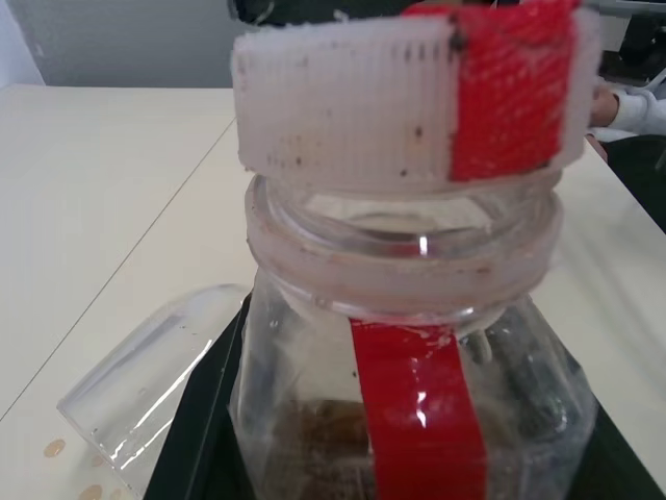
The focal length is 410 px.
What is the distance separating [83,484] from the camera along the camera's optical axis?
7.38 inches

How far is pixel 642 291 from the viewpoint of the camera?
0.840ft

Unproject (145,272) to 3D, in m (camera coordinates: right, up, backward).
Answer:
(-0.136, -0.012, -0.299)

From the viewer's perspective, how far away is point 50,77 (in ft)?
2.40

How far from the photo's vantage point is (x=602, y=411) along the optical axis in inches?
2.81

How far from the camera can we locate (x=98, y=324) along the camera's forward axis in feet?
0.86

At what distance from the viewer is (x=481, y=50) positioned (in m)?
0.09

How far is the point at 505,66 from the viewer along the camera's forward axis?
95mm

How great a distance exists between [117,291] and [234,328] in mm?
247

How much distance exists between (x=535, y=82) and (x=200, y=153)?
0.39 metres

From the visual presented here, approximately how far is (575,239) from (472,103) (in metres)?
0.24

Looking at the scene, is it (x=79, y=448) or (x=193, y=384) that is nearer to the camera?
(x=193, y=384)

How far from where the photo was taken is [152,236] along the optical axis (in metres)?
0.33

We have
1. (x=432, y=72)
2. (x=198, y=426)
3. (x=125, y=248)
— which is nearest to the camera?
(x=198, y=426)

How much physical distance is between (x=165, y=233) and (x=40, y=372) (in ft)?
0.44

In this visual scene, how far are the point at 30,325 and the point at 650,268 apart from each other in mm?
410

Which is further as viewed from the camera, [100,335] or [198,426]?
[100,335]

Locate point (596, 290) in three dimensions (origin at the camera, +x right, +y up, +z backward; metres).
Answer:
(0.172, -0.022, -0.261)

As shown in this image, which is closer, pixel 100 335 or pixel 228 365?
pixel 228 365

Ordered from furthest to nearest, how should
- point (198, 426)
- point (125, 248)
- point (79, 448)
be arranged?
point (125, 248), point (79, 448), point (198, 426)

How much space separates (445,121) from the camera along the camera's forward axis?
11.0 centimetres

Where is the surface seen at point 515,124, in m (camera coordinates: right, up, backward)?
(0.052, 0.037, -0.113)

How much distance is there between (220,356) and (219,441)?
0.02 meters
